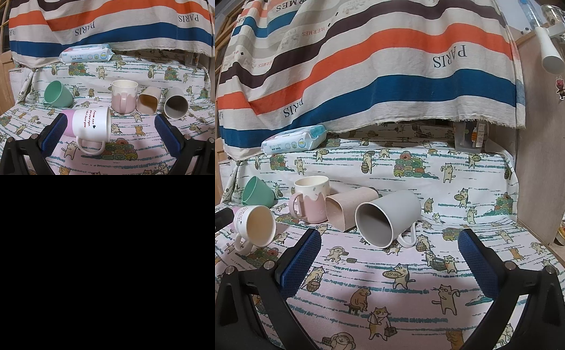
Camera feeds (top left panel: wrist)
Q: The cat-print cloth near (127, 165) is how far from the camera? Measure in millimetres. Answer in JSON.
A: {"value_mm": 150}
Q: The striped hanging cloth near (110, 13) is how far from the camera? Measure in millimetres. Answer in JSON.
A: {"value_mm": 363}
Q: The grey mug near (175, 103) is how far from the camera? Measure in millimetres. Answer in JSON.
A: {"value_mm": 330}
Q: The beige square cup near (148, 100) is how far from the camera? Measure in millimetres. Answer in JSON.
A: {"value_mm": 364}
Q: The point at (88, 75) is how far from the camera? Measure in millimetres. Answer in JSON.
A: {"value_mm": 394}
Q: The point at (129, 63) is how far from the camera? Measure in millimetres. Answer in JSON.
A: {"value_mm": 386}
